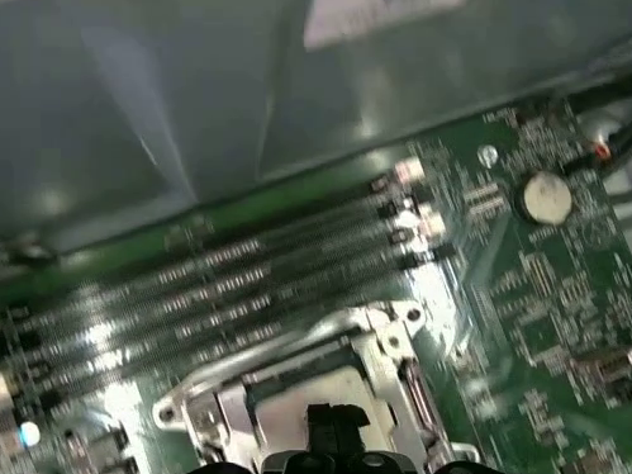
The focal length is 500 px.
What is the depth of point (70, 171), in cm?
11.2
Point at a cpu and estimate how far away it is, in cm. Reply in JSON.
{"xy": [304, 388], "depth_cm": 17.1}
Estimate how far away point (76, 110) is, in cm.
8.4
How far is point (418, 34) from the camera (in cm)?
9.9
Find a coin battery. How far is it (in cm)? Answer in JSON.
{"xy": [545, 194], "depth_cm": 19.3}
